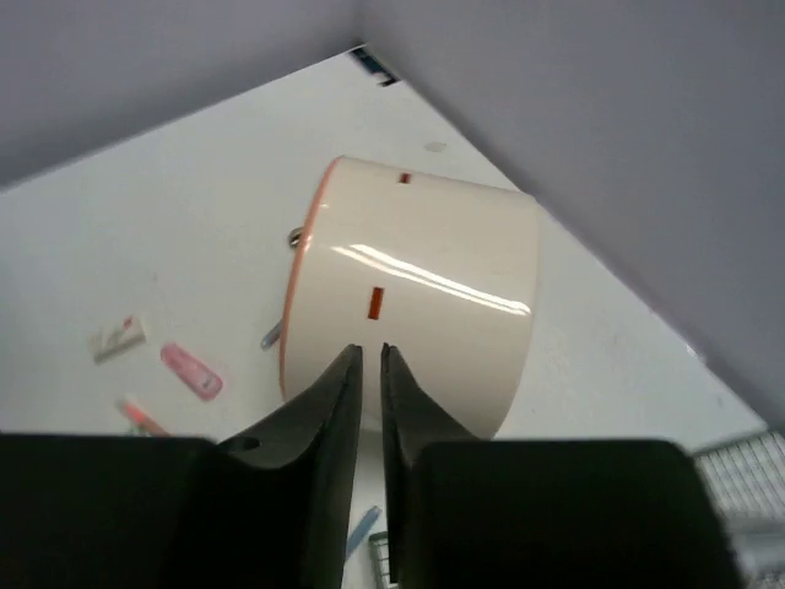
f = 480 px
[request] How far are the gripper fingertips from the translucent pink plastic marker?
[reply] It measures 44.6 cm.
